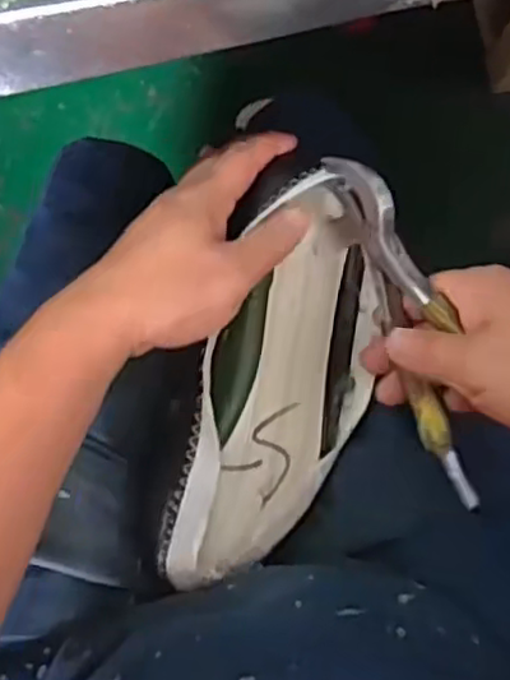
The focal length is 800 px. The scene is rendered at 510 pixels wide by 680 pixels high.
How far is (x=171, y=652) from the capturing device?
40.7cm

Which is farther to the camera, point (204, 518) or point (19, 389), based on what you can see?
point (204, 518)

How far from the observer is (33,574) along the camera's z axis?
1.553ft

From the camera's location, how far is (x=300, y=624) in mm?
410

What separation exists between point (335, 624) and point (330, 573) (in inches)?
2.07

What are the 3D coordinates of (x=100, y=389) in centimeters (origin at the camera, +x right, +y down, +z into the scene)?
(-7.2, 2.1, 38.7)

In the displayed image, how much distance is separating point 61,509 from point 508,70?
0.74 m

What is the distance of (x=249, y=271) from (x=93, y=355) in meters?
0.08

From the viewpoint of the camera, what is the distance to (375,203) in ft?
1.34

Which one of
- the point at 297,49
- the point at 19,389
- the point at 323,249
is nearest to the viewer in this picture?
the point at 19,389

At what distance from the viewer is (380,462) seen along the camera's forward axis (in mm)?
475

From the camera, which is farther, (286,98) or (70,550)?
(286,98)

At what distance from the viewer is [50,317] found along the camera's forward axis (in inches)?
14.78

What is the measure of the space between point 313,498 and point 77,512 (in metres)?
0.13

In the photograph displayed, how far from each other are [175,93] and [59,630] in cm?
76.9

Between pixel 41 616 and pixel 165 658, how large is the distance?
94mm

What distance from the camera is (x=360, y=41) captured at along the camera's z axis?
3.302ft

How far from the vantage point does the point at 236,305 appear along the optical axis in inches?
15.79

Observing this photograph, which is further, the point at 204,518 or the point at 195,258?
the point at 204,518

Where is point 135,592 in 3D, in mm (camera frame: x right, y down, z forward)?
(-65, 135, 476)

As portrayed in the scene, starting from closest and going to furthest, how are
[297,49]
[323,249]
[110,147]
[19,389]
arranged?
[19,389] < [323,249] < [110,147] < [297,49]

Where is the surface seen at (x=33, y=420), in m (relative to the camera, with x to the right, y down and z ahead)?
(-0.097, 0.033, 0.368)

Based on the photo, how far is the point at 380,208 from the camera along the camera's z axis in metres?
0.41
